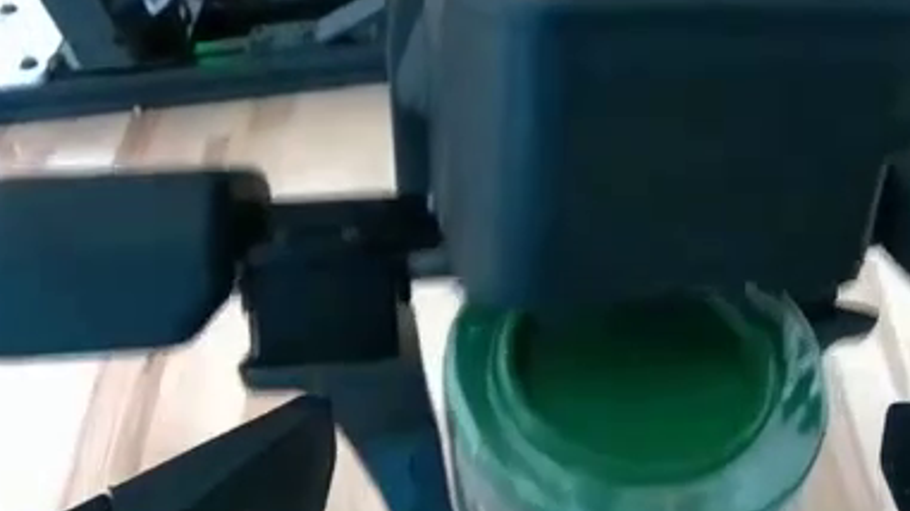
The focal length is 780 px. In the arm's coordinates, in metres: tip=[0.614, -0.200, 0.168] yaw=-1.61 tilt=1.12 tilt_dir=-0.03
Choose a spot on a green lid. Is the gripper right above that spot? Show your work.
Green lid: at (636, 376)
Where the gripper would land: (613, 428)
Error right in the picture: about 0.001 m
Error up in the picture: about -0.013 m, ignoring height (the point only appears above the landing spot because of the viewpoint)
Picture right, in the arm's axes = (cos(yaw), sin(yaw)) = (cos(-1.61), sin(-1.61)) = (-0.039, -0.999)
Picture up, in the arm's axes = (-sin(yaw), cos(yaw)) = (0.999, -0.039)
Move = error right * picture right + error up * picture up = 0.001 * (-0.039, -0.999) + (-0.013) * (0.999, -0.039) = (-0.013, 0.000) m
Goal = tip + move = (0.614, -0.200) + (-0.013, 0.000) = (0.601, -0.200) m
Length of the move = sqrt((-0.013)^2 + 0.000^2) = 0.013 m
Lined up (within 0.02 m)? 0.013 < 0.02, so yes
